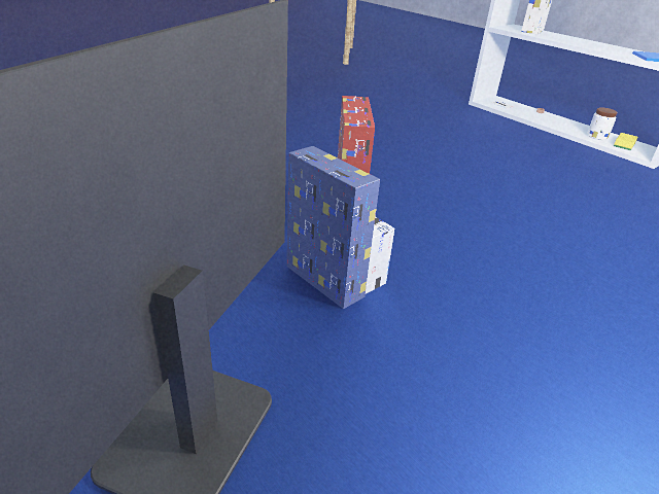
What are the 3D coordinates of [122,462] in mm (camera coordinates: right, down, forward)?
(-271, 282, 647)

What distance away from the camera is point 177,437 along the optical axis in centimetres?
68.2

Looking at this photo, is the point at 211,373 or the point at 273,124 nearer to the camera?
the point at 211,373

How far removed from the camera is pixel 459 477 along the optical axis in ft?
2.201

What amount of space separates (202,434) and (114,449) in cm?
11.7

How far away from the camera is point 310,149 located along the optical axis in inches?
36.22

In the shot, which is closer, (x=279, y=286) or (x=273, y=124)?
(x=273, y=124)

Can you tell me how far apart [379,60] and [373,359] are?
7.111 feet

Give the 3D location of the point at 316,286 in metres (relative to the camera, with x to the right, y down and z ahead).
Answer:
(-0.026, 0.079, 0.986)

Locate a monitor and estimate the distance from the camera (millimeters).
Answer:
(124,247), 461 millimeters

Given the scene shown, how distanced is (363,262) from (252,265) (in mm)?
244

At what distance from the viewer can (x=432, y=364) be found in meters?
0.839

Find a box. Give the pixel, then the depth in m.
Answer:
[331, 223], 0.881 m

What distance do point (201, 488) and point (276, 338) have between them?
291mm

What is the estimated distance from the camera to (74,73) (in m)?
0.361

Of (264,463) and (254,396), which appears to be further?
(254,396)

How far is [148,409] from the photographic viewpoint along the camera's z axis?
0.718 metres

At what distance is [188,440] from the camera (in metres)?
0.652

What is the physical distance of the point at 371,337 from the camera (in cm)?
88.5
